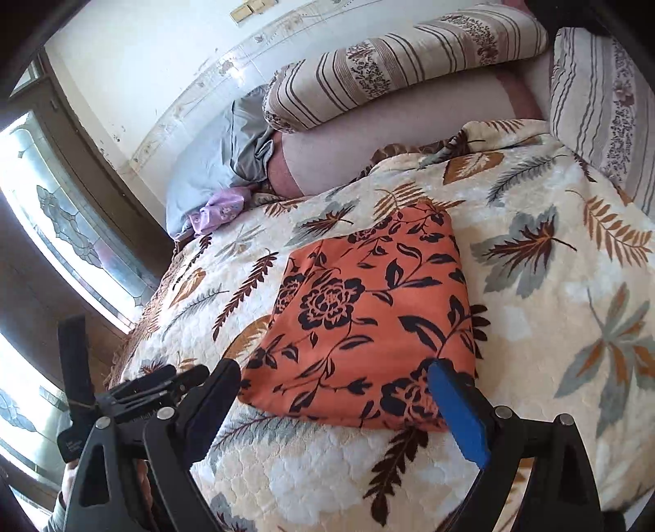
the depth at the spot at pixel (482, 215)?
A. 31.6 cm
B. 18.0 cm
-> A
distance from camera to the spot at pixel (440, 130)?
A. 172.8 cm
B. 71.7 cm
C. 46.2 cm
D. 111.3 cm
-> C
Depth reading at the spot at pixel (397, 323)?
A. 22.3 cm
B. 44.2 cm
C. 62.3 cm
D. 31.4 cm
-> A
Is it the case that the spot at pixel (331, 294) is closer to the camera than the spot at pixel (543, 334)?
A. No
B. Yes
-> A
Distance of the spot at pixel (252, 107) from camera < 40 cm?
A. Yes
B. No
-> B
What's the z-distance of the spot at pixel (331, 352) from the camera?
A. 23.6 cm
B. 11.5 cm
-> A
